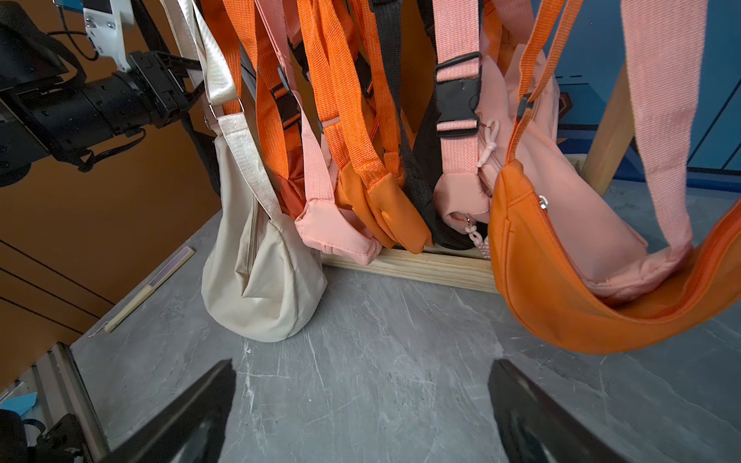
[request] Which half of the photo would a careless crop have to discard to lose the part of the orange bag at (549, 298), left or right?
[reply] Right.
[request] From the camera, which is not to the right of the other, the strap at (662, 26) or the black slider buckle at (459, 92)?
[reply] The black slider buckle.
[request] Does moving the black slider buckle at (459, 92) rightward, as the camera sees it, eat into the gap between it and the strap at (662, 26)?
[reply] Yes.
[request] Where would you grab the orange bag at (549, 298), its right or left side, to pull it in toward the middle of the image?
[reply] Left.
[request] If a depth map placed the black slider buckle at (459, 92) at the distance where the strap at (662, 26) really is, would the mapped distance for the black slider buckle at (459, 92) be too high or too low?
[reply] Too low.
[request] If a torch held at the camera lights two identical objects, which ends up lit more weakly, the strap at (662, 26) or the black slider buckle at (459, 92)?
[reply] The black slider buckle.
